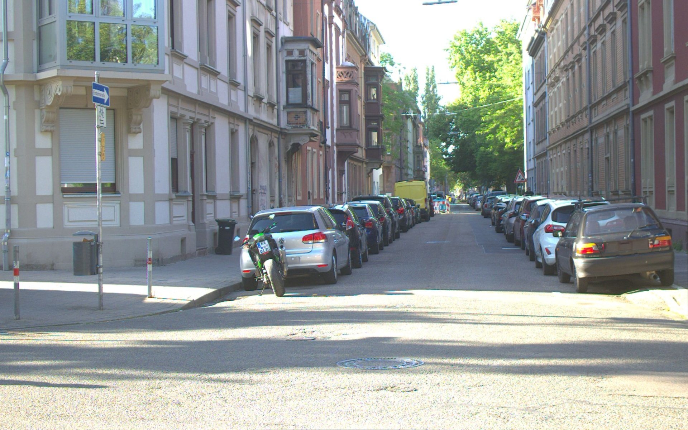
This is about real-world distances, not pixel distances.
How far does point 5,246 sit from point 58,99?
10.5 ft

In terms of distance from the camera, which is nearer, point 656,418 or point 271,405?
point 656,418

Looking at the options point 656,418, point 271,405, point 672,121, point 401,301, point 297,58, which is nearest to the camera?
point 656,418

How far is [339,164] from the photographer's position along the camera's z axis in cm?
6281

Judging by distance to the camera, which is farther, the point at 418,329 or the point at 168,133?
the point at 168,133

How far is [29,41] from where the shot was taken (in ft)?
81.9

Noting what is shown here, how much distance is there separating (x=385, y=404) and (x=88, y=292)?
12.5 m

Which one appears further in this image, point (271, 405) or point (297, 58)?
point (297, 58)

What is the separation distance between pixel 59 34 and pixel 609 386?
18034 mm

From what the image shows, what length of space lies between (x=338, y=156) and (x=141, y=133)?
3477cm

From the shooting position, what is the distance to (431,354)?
12155 millimetres

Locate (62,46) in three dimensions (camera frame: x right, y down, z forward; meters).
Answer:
(-5.75, -3.36, 25.28)

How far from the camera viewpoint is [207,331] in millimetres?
15482

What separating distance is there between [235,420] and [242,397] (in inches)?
35.5

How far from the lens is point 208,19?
31.3 meters

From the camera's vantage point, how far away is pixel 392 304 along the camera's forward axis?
18.3 metres

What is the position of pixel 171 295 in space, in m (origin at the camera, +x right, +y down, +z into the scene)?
(-2.84, 1.41, 20.42)

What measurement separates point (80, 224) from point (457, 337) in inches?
536

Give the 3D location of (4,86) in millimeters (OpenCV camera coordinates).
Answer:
(-6867, -2522, 25012)

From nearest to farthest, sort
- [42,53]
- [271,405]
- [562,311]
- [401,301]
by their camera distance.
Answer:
1. [271,405]
2. [562,311]
3. [401,301]
4. [42,53]

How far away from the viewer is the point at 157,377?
35.2ft

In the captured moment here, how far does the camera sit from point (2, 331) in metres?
15.8

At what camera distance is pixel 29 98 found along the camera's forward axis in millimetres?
25057
